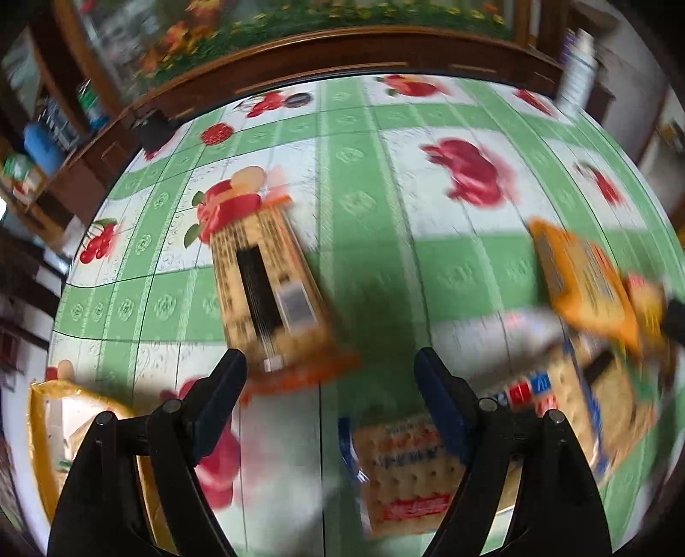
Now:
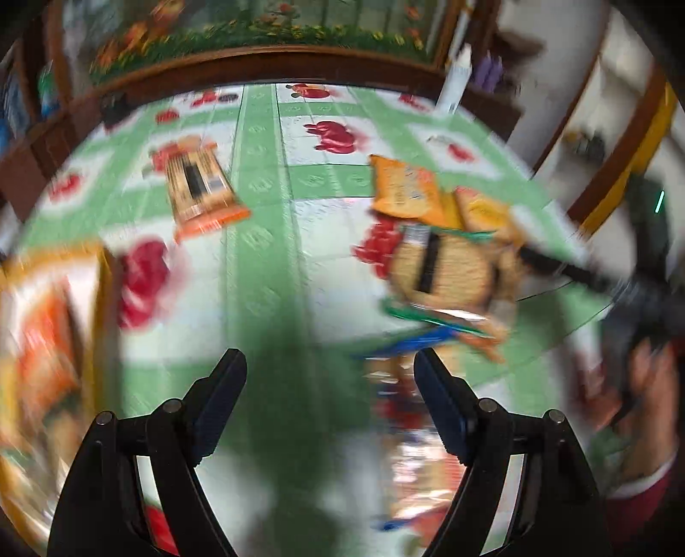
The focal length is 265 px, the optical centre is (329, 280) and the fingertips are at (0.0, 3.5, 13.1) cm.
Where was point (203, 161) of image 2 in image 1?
[269, 240]
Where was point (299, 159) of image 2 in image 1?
[428, 223]
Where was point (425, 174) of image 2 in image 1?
[601, 253]
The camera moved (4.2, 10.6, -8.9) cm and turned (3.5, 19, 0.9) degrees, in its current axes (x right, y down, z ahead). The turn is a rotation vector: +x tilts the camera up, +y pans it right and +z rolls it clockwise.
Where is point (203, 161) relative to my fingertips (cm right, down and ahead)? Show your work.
In image 1: (269, 240)
Lens distortion: too large to triangulate
Depth by eye ≈ 22.5 cm
Right of the camera ≈ -12.6 cm
Down from the camera ≈ -12.0 cm
Offset = (right, down, depth) − fingertips = (-12.6, -12.0, 22.5) − (0.0, 3.5, 13.1) = (-12.6, -15.5, 9.4) cm
Is that point where the fingertips would close? no
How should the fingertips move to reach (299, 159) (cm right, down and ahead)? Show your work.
In image 1: (428, 223)
Lens distortion: too large to triangulate
Depth by eye ≈ 27.0 cm
Right of the camera ≈ -3.4 cm
Down from the camera ≈ -13.4 cm
Offset = (right, down, depth) − fingertips = (-3.4, -13.4, 27.0) − (0.0, 3.5, 13.1) = (-3.4, -16.9, 13.9) cm
Is that point where the fingertips would close? no
